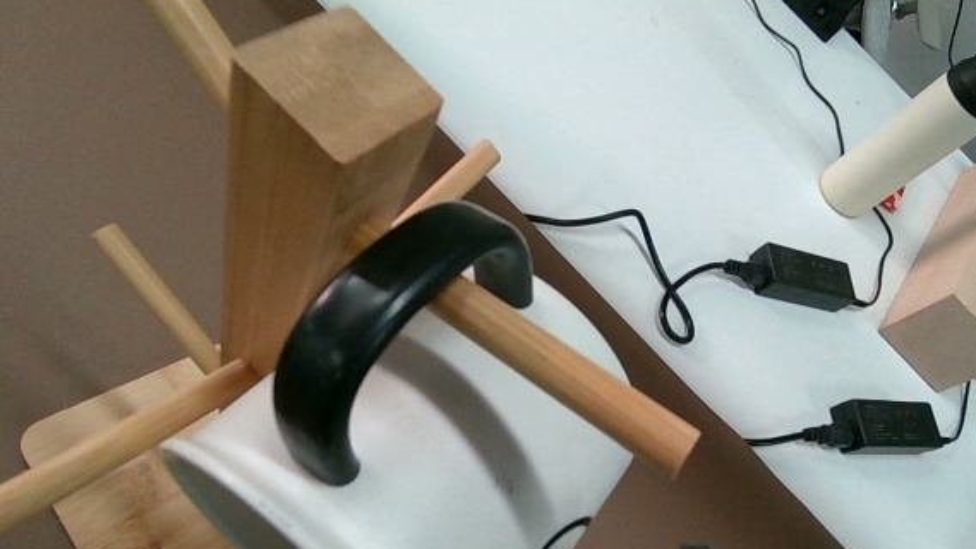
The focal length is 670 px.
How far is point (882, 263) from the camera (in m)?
0.747
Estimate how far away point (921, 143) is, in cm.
66.1
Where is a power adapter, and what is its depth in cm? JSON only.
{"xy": [807, 278], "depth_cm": 63.6}
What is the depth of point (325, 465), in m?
0.119
